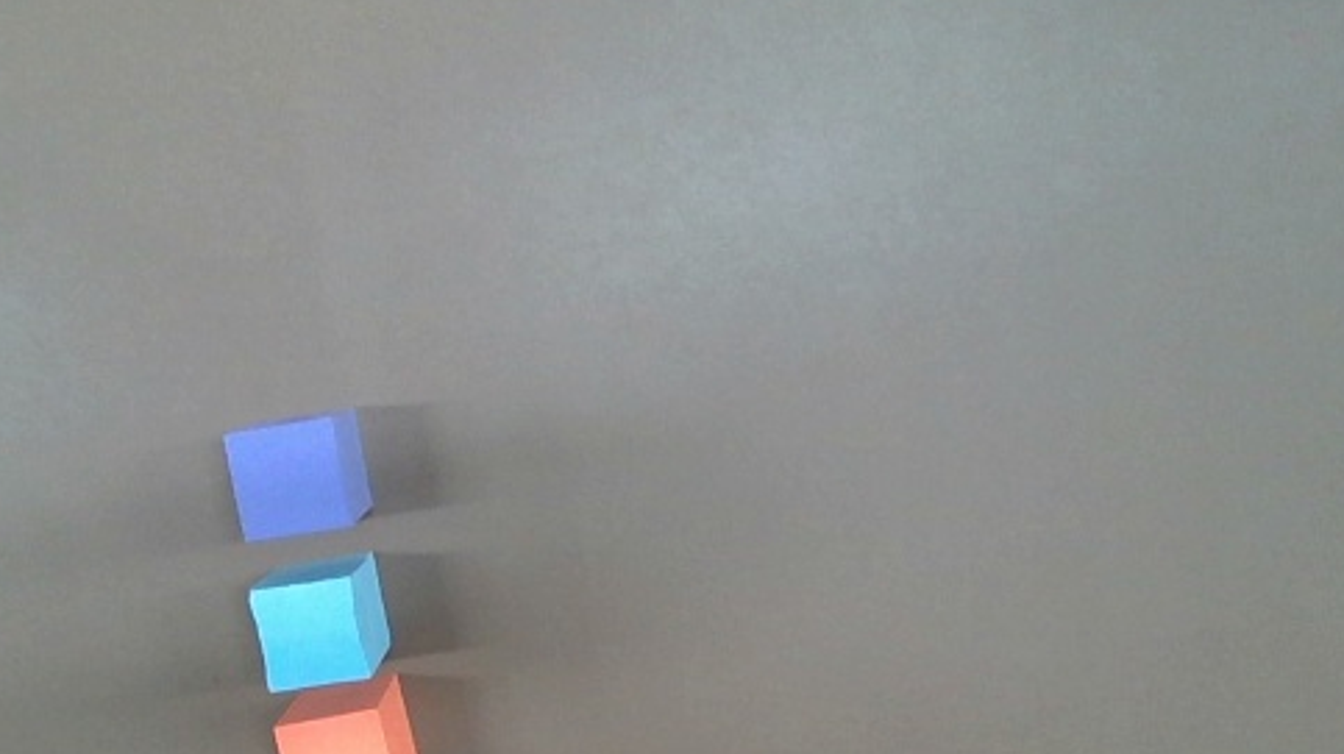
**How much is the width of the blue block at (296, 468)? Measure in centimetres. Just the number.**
7.0

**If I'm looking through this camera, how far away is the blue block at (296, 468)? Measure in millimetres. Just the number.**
573

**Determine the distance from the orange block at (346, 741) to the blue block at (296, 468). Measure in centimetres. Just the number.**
15.8

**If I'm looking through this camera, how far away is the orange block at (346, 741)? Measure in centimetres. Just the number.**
60.8

